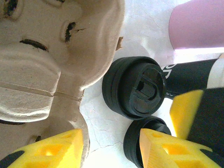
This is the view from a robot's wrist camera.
Between the brown pulp cup carrier located at (52,52) and the black lid located at (131,143), my fingertips are closest to the brown pulp cup carrier.
